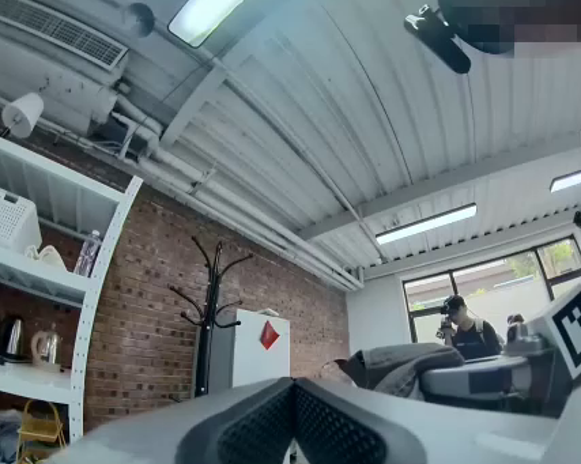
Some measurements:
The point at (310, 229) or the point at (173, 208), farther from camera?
the point at (310, 229)
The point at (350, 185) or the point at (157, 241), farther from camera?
the point at (350, 185)
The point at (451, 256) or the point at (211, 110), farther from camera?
the point at (451, 256)
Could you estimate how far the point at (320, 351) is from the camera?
2.56 metres
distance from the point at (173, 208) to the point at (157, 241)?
0.37 metres
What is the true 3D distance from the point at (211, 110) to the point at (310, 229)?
1.73 metres
